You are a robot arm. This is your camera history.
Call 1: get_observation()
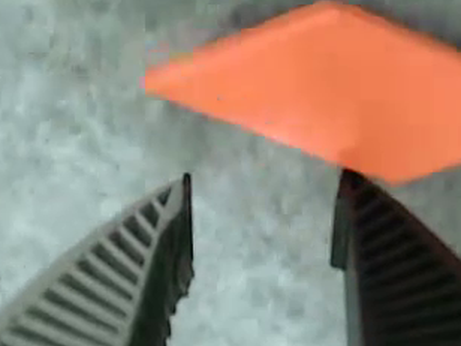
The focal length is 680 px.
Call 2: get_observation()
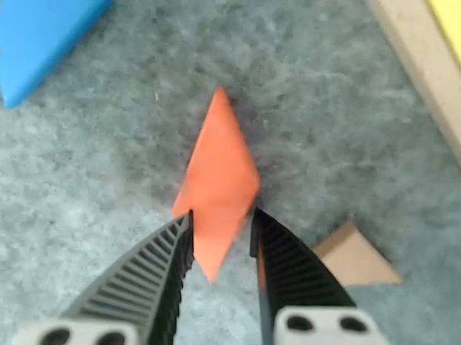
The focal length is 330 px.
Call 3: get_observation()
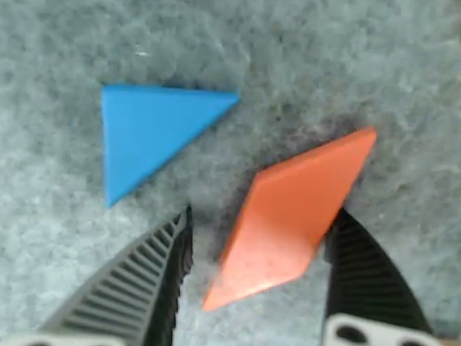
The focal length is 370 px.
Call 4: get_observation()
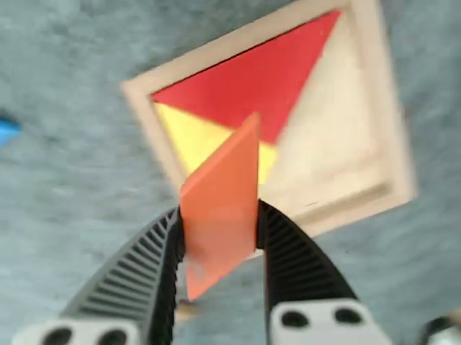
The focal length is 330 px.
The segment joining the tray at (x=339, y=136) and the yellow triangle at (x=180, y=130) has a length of 0.084 metres.
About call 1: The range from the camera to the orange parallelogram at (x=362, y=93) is 0.111 metres.
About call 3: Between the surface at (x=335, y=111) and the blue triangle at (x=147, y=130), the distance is 0.050 metres.
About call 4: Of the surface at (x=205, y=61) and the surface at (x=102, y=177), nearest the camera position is the surface at (x=205, y=61).
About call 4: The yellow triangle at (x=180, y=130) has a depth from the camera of 0.169 metres.
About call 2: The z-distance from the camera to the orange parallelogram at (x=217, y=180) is 0.106 metres.
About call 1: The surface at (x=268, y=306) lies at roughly 0.137 metres from the camera.
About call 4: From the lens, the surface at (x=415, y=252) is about 0.208 metres away.
